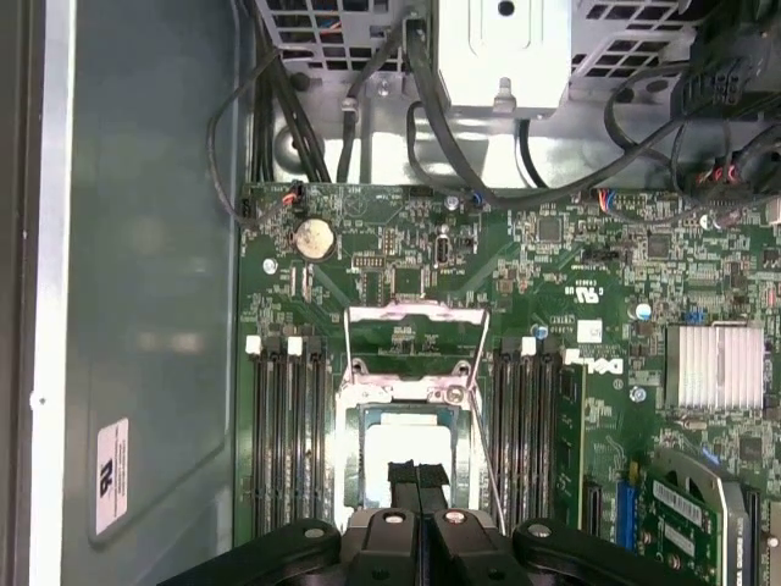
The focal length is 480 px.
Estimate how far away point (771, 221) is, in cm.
25.5
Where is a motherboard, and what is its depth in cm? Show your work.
Pixel: (614, 342)
Edges: (505, 520), (517, 212)
Size in pixels = sqrt((517 - 505)^2 + (520 - 212)^2) = 308 px
True size: about 16.3 cm
Distance = focal length * true size / size in pixels = 480 * 16.3 / 308 = 25.4 cm
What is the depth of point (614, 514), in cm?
25.5
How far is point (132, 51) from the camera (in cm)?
15.0
